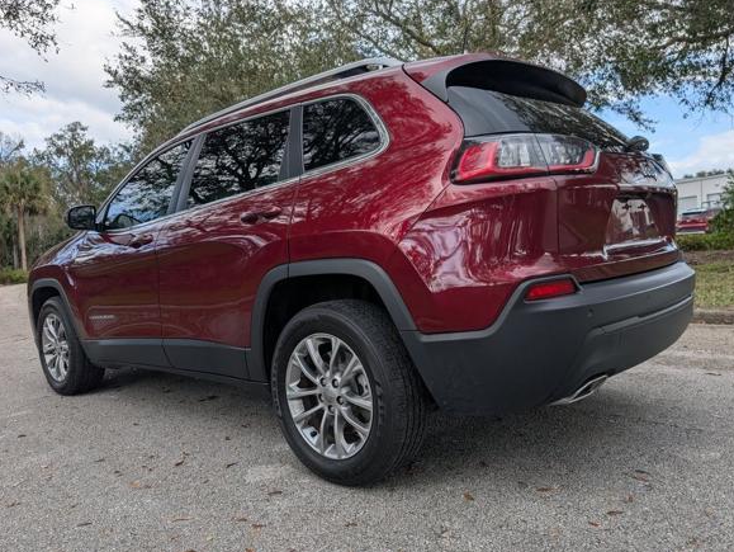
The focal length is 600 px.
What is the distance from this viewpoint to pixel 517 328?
2.21m

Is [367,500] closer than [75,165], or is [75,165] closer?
[367,500]

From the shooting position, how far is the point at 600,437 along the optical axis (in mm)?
3124

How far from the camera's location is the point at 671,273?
2.80 meters

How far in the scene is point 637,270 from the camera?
2.59 metres

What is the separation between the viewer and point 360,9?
12672mm

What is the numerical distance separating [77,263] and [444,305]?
335cm

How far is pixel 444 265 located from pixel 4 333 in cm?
1036

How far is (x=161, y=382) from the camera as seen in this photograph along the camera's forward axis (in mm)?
5132

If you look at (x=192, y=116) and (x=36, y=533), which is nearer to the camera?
(x=36, y=533)

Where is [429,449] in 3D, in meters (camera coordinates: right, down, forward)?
(0.32, 0.89, 3.09)

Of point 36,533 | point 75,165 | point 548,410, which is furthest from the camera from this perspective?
point 75,165

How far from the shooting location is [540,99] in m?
2.81

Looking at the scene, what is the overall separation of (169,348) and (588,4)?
926 cm

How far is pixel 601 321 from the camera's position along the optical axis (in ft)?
7.51

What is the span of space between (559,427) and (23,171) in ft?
142

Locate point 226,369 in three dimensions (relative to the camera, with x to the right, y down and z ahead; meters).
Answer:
(-0.77, 0.51, 3.30)

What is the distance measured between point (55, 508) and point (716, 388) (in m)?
3.90

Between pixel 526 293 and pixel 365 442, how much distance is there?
0.95 m

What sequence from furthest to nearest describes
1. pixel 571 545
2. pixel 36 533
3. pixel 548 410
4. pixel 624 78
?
pixel 624 78
pixel 548 410
pixel 36 533
pixel 571 545

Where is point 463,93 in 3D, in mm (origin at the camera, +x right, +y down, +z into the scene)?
(407, -769, 2548)

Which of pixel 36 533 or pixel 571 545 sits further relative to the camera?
pixel 36 533

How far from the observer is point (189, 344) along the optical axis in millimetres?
3524
